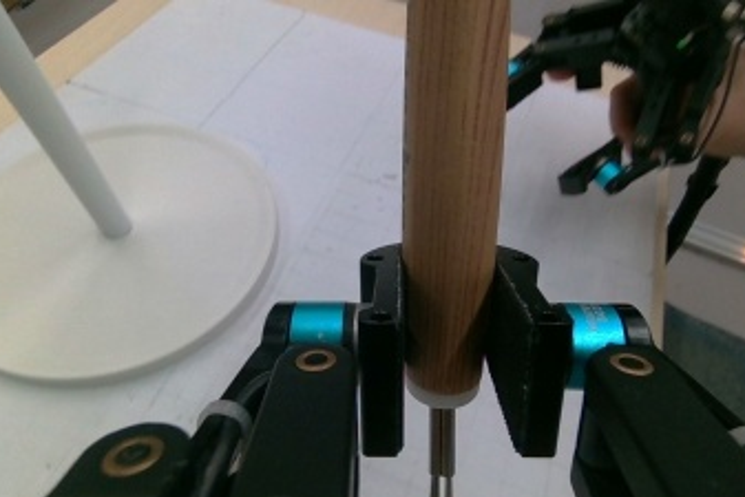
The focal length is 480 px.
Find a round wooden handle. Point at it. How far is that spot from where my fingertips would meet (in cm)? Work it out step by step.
Where the fingertips would meet: pixel (438, 296), depth ≈ 11.4 cm
Round wooden handle: pixel (456, 166), depth ≈ 8.2 cm
Forward = object depth - fingertip depth = 8.2 - 11.4 = -3.2 cm
Right of the fingertips ≈ 0.0 cm
Down from the fingertips ≈ -2.4 cm
Distance = sqrt(forward^2 + right^2 + down^2) = sqrt((-3.2)^2 + 0.0^2 + (-2.4)^2) = 4.0 cm
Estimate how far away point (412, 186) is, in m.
0.086
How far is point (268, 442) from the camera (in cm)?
5.2
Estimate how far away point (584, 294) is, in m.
0.340
